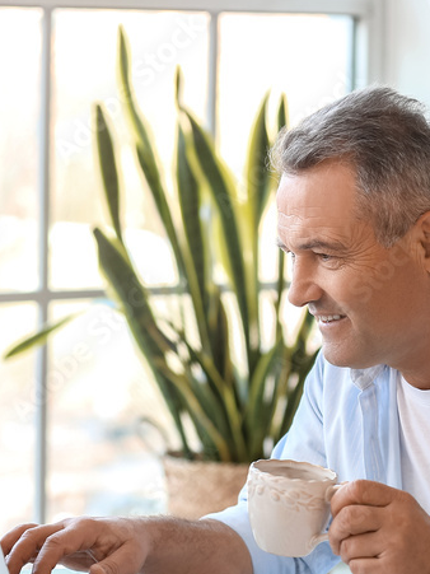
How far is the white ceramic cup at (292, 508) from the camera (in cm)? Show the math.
Endpoints: (291, 459), (291, 557)
Physical span ≈ 8.6 cm
Span in pixels = 557 − 459 = 98 px
Focal length ≈ 2810 px
Distance from the camera = focal length × physical span / span in pixels = 2810 × 8.6 / 98 = 246.6 cm
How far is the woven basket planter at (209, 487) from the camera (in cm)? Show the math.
Endpoints: (162, 469), (249, 469)
Physical span ≈ 12.5 cm
Span in pixels = 249 − 162 = 87 px
Distance from the camera = focal length × physical span / span in pixels = 2810 × 12.5 / 87 = 403.7 cm
